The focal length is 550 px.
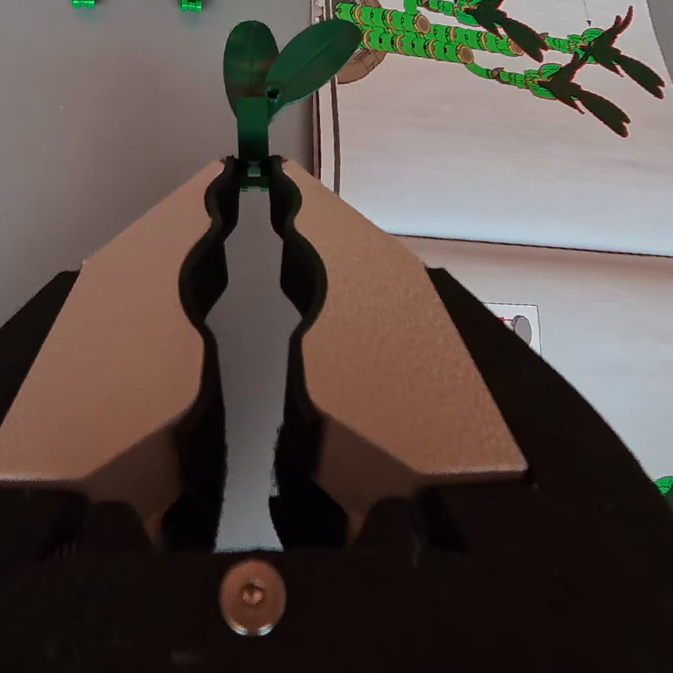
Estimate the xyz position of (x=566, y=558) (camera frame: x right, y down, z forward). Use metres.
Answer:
(0.022, 0.021, 0.067)

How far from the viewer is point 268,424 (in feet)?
0.62

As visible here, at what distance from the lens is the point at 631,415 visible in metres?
0.23

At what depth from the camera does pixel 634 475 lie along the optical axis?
0.07 metres

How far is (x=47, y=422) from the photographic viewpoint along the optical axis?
0.230 ft

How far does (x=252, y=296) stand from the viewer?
19.3 centimetres

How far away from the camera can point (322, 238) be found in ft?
0.34

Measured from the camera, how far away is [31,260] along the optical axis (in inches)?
6.73

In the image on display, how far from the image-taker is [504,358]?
0.280 feet

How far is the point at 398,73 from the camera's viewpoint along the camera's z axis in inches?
8.72

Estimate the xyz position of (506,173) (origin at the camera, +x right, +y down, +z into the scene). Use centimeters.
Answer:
(6.8, -6.8, 22.7)

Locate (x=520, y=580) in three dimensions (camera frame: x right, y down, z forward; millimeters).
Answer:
(17, 23, 65)
